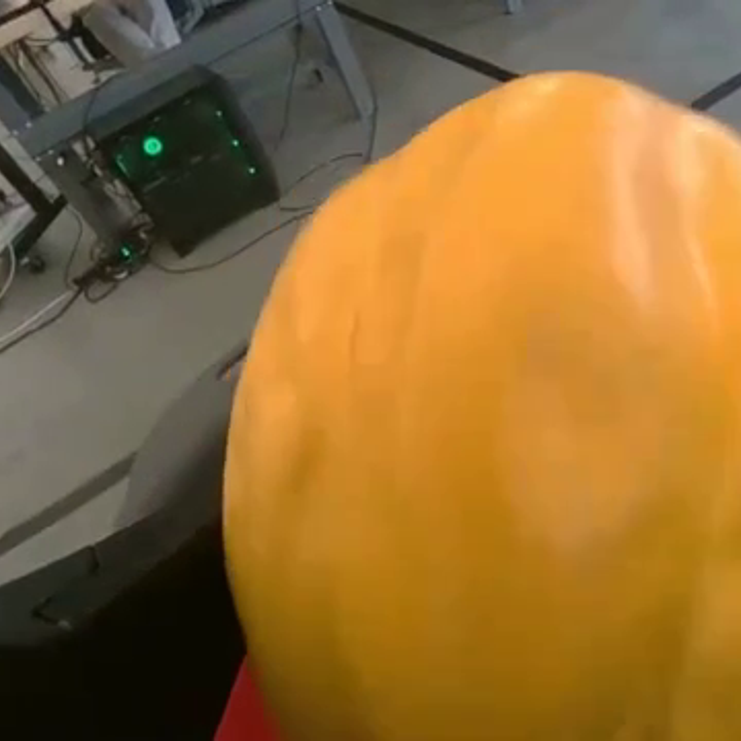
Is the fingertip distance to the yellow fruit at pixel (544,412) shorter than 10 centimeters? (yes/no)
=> Yes
